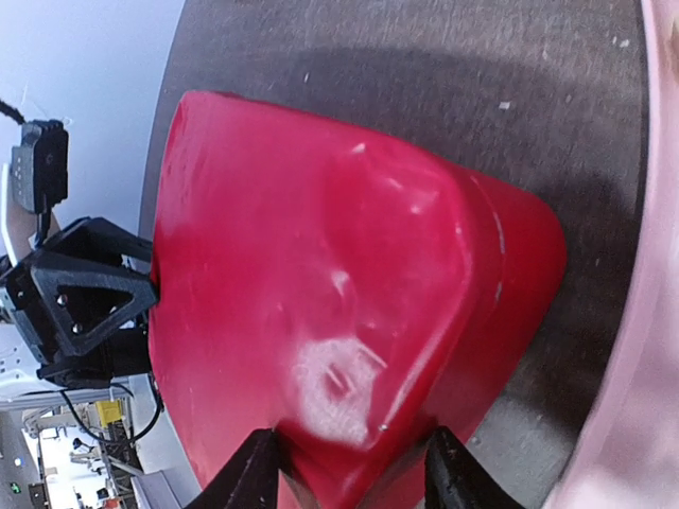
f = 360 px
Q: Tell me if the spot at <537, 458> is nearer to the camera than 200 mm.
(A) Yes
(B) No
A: A
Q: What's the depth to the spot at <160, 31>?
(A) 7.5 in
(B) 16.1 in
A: B
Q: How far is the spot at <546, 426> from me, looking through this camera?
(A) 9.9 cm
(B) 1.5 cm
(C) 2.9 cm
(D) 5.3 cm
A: A
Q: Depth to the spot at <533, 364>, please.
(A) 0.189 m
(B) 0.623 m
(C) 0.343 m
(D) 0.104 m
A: D
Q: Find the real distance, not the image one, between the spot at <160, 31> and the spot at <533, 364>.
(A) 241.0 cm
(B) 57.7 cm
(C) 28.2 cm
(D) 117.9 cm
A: B
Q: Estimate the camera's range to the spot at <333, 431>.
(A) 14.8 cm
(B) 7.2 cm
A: B
